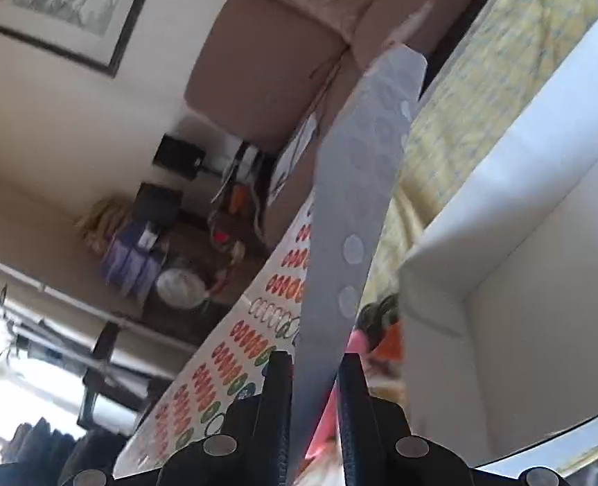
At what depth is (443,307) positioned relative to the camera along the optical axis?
1.100 feet

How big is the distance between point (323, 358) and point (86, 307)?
1.50 metres

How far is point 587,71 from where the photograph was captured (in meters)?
0.23

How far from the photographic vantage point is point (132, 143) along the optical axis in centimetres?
201.0

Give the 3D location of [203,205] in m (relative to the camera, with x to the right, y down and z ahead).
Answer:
(-0.486, -0.191, 2.129)

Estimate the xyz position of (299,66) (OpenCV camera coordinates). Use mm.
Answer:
(-3, -692, 1575)

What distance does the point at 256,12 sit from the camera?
4.989 ft

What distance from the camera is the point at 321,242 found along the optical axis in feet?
0.38

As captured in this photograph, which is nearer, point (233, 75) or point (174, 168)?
point (233, 75)

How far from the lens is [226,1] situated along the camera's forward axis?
1.64m

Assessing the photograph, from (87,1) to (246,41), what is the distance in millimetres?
877

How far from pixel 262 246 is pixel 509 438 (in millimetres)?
1251

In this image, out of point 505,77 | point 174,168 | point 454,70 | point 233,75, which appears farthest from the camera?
point 174,168

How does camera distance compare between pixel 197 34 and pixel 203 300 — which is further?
pixel 203 300

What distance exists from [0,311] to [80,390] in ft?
1.43

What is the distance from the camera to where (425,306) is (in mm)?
325

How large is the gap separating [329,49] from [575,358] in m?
1.52

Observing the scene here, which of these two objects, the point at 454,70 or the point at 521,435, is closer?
the point at 521,435

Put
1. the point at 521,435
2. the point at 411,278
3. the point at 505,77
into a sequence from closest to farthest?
1. the point at 521,435
2. the point at 411,278
3. the point at 505,77

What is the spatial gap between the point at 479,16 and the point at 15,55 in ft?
7.42

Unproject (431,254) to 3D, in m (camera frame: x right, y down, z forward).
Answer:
(0.110, 0.010, 0.343)

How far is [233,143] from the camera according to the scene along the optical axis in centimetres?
198.8

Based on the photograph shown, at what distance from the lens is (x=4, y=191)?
6.821 ft
